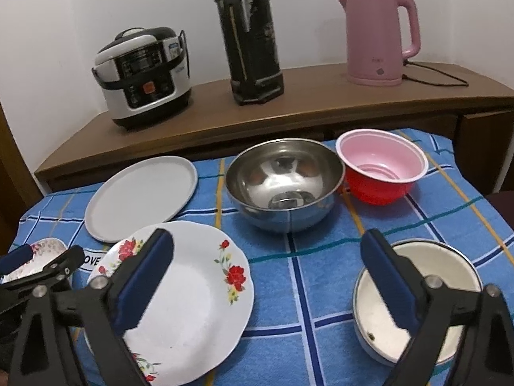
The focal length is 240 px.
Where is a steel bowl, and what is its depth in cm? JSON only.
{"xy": [282, 183], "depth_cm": 29.3}
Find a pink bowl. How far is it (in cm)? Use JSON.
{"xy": [383, 164], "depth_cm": 30.4}
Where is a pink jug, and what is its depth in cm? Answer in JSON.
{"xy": [377, 54], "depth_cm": 45.9}
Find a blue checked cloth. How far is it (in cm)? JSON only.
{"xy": [300, 355], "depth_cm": 14.1}
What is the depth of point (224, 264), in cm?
20.8
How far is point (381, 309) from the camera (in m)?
0.154
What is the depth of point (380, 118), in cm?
42.1
